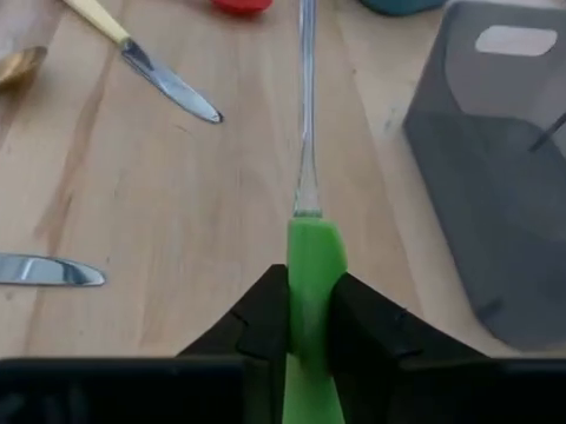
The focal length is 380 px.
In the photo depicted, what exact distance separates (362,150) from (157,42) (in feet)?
0.59

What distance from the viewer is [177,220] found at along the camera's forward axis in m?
0.21

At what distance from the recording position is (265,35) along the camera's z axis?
0.33 metres

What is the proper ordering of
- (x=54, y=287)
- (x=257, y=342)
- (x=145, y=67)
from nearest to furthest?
(x=257, y=342) → (x=54, y=287) → (x=145, y=67)

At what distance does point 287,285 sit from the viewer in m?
0.09

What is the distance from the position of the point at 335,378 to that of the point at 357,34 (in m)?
0.33

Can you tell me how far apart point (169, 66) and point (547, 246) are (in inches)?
10.19

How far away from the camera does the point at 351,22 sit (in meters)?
0.36

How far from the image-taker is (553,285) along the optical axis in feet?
0.52

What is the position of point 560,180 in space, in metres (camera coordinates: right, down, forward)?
(0.197, -0.022, 0.280)

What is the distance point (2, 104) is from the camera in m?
0.23

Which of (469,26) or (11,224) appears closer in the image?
(11,224)

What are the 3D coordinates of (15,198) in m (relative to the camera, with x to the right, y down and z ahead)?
(-0.144, -0.007, 0.198)

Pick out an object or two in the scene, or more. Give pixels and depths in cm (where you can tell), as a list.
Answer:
- thin metal shaft (307, 131)
- green handle (313, 277): 8.9 cm

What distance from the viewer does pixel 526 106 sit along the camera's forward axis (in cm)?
30.1

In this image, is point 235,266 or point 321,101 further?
point 321,101

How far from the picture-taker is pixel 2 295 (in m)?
0.17

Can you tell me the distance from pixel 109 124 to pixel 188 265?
11.4 centimetres
